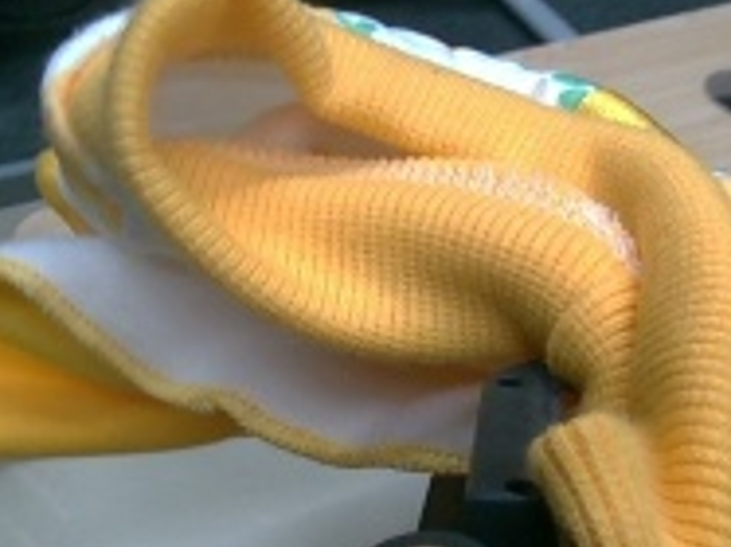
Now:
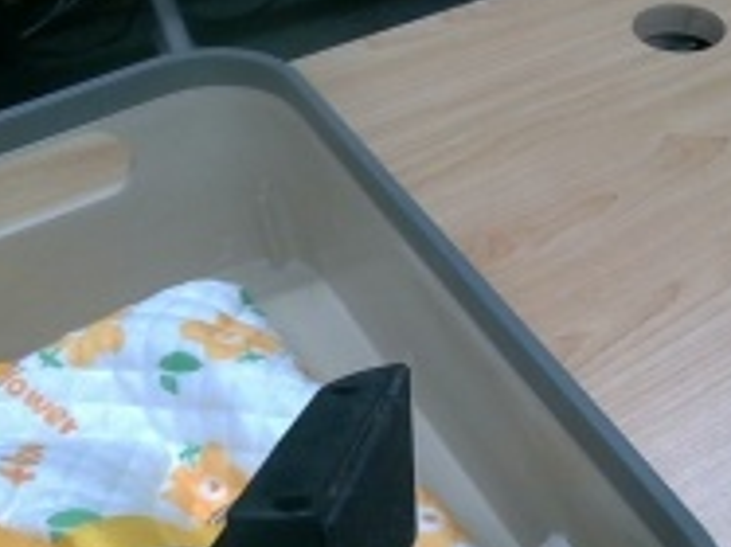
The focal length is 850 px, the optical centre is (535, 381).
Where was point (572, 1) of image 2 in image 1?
[644, 55]
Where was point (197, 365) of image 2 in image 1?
hidden
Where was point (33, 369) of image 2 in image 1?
hidden
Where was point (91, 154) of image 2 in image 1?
hidden
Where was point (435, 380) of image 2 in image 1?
hidden
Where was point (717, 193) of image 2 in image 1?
out of view
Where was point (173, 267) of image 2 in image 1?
hidden
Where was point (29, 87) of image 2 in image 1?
out of view
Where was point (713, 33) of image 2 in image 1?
out of view
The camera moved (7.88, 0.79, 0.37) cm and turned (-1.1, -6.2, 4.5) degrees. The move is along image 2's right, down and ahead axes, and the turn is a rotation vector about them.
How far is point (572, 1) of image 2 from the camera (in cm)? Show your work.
Same point in image 1: (644, 55)
Lens distortion: small
With the camera's turn undone = (644, 55) rotated by (1.1, 6.2, -4.5) degrees = (713, 18)
Shift in x = 713 − 572 = 141 px
Pixels from centre = 713 − 535 = 178 px
Depth = (focal length × move right − pixels from centre × move ahead) ÷ shift = (850 × 7.88 − 178 × 0.37) ÷ 141 = (6698 − 65.86) ÷ 141 = 6632.14 ÷ 141 = 47.0 cm
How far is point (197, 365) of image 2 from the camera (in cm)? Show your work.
Same point in image 1: hidden, so can't triangulate
Depth by eye ≈ 25.0 cm
